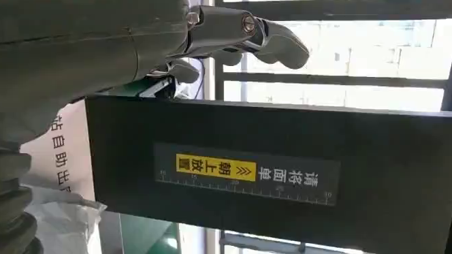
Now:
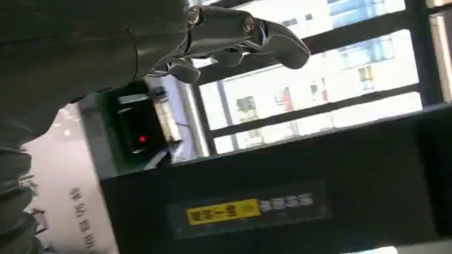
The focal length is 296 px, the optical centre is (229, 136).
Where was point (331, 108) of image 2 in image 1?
[348, 82]
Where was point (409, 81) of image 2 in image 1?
[438, 75]
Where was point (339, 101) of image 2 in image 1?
[358, 76]
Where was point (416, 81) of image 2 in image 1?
[446, 78]
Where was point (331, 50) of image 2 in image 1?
[367, 21]
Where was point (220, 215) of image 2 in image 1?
[211, 170]
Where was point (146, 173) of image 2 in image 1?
[139, 102]
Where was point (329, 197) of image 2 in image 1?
[338, 184]
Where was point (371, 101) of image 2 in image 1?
[390, 86]
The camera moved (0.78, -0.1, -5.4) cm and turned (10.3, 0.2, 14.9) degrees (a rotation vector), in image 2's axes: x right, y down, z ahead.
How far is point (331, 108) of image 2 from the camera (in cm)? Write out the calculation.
Match in image 1: (348, 82)
Lens distortion: small
Corrected for the turn = (348, 82) rotated by (-10.3, -0.2, -14.9) degrees = (333, 108)
Disparity in x = 333 − 331 = 2 px, too small to triangulate
Depth by eye ≈ 271.6 cm
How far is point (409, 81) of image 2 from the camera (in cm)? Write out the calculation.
Match in image 1: (438, 75)
Lens distortion: small
Corrected for the turn = (438, 75) rotated by (-10.3, -0.2, -14.9) degrees = (414, 79)
Disparity in x = 414 − 409 = 5 px, too small to triangulate
Depth by eye ≈ 247.8 cm
